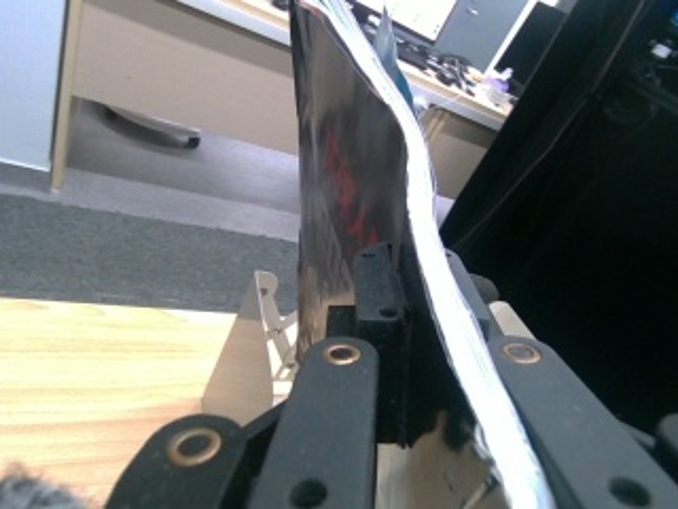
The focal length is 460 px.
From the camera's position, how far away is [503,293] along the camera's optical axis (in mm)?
1840

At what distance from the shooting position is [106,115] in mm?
1925

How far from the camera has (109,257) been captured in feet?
4.543

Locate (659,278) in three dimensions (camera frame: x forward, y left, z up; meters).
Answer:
(1.307, -0.942, -0.071)

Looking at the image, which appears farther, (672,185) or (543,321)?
(543,321)

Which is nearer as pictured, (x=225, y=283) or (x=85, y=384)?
(x=85, y=384)

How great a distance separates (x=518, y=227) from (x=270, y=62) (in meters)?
1.049

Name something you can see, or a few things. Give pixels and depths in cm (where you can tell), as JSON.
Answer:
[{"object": "magazine", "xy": [354, 181]}, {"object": "rack", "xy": [265, 319], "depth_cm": 35.3}]

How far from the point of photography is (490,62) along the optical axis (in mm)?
2208

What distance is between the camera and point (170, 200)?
67.17 inches

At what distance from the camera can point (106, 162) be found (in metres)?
1.714

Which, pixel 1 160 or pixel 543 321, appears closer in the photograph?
pixel 1 160

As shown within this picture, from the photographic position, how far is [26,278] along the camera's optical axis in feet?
3.988

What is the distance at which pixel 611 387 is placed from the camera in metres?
1.384

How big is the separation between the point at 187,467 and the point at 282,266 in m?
1.656

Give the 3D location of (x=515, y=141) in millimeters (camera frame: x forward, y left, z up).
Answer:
(1559, -609, 391)

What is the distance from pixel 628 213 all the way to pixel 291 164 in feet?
4.948

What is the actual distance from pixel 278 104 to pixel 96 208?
2.235 feet
